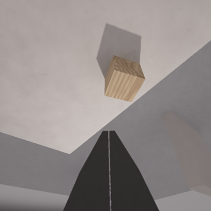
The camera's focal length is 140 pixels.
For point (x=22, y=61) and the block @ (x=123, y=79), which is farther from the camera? Point (x=22, y=61).
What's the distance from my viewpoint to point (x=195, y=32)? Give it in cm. 18.6 centimeters.
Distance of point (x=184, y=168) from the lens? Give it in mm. 1171 millimeters.
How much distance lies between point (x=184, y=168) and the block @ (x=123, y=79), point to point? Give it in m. 1.317 meters.
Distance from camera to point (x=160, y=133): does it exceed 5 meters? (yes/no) No.
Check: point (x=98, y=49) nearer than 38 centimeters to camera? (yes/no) Yes.
